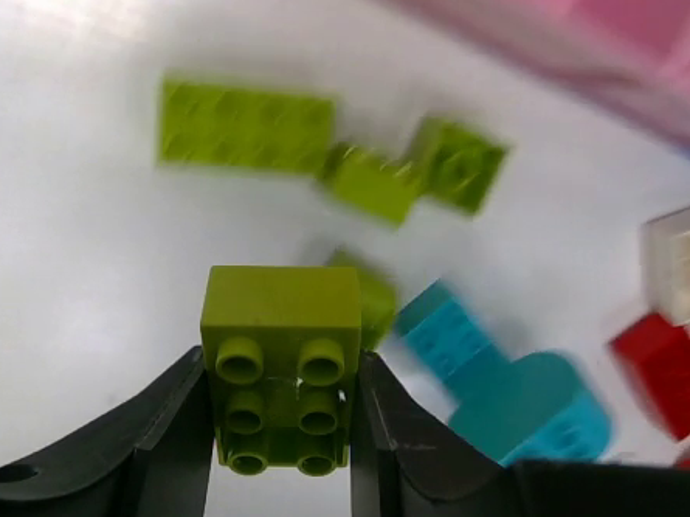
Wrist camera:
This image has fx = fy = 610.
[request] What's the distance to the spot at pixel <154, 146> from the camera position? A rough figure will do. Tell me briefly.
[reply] Roughly 0.23 m from the viewpoint.
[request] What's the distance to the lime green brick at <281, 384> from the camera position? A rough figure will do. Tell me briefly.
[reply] Roughly 0.13 m from the viewpoint.
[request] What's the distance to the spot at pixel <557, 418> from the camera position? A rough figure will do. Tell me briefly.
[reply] Roughly 0.23 m from the viewpoint.
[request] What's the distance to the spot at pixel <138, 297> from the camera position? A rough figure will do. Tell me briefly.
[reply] Roughly 0.25 m from the viewpoint.
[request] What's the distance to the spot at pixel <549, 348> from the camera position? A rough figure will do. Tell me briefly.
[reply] Roughly 0.31 m from the viewpoint.
